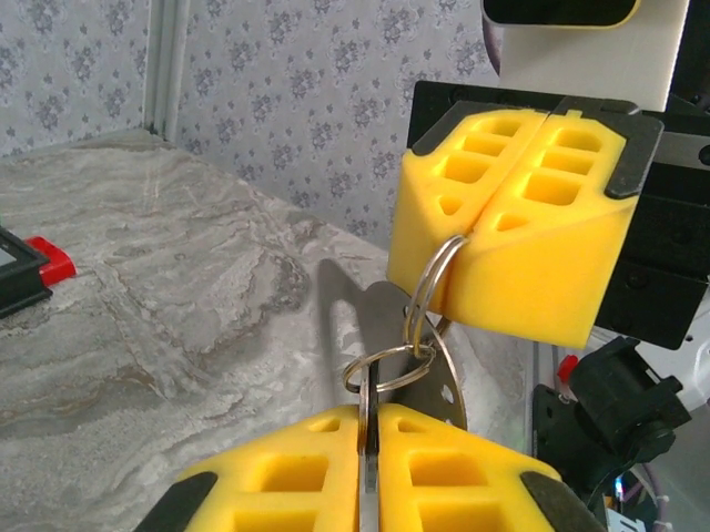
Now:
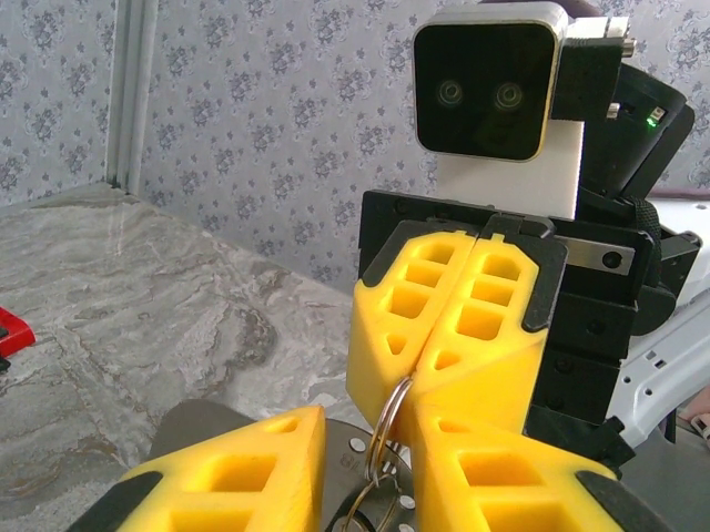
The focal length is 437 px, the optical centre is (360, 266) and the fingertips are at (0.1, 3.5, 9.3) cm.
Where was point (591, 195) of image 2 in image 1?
[682, 103]
